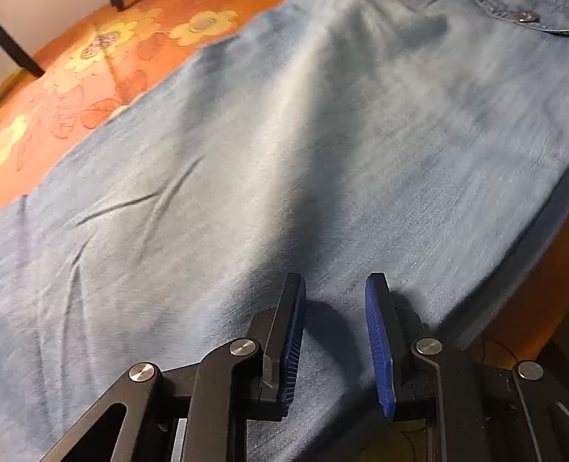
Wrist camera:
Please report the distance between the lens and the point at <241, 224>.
Estimated at 14.1 cm.
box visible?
nope
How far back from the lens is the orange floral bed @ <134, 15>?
31.2 cm from the camera.
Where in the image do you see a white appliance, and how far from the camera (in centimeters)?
I can't tell, because I don't see any white appliance.
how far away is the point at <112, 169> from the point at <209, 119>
It's about 6.4 cm.
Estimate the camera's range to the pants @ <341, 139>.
Approximately 15.3 cm.
